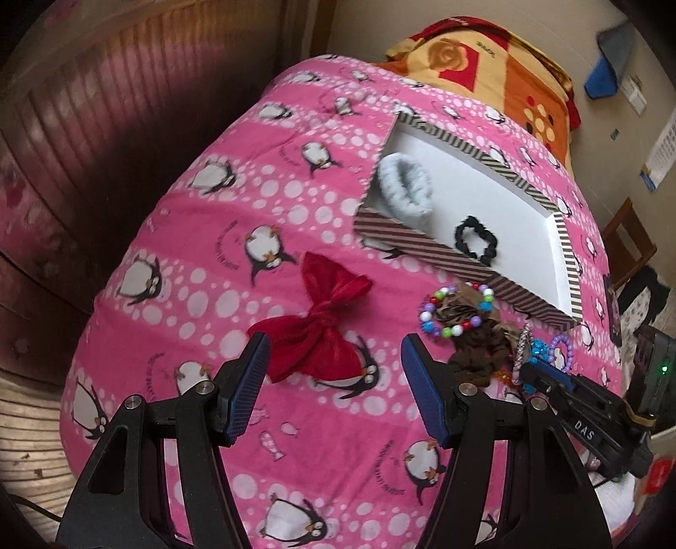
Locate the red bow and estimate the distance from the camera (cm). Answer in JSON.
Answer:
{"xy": [315, 325], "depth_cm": 18.7}

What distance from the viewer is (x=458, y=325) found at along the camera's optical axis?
8.14 inches

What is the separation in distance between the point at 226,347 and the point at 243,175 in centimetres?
17.7

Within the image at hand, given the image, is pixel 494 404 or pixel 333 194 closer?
pixel 494 404

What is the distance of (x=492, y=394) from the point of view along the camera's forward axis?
20.3 centimetres

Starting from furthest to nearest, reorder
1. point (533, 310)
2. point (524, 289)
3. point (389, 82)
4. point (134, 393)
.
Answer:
point (389, 82) → point (533, 310) → point (524, 289) → point (134, 393)

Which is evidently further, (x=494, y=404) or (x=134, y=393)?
(x=134, y=393)

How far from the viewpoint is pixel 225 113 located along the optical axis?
463 millimetres

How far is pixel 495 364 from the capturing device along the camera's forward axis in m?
0.20

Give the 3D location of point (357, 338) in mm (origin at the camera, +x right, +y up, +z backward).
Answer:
(19, -49, -206)

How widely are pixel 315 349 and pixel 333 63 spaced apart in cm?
53.6

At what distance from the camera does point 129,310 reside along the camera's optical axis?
171 mm

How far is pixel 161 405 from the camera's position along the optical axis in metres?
0.07

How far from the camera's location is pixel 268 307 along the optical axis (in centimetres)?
20.2

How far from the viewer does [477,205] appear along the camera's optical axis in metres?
0.31

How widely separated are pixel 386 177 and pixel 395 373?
0.585 ft

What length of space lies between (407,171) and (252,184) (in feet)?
0.52

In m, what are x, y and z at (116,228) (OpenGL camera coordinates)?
(-0.330, 0.074, -0.288)
